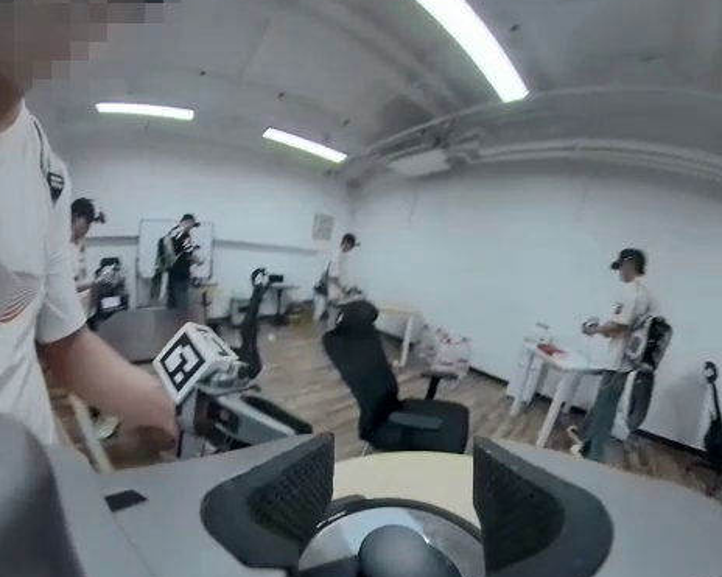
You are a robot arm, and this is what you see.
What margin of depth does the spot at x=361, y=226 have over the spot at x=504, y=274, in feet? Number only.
8.7
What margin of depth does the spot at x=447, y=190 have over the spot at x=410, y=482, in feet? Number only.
10.1
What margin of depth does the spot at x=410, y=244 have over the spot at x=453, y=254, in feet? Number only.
2.4
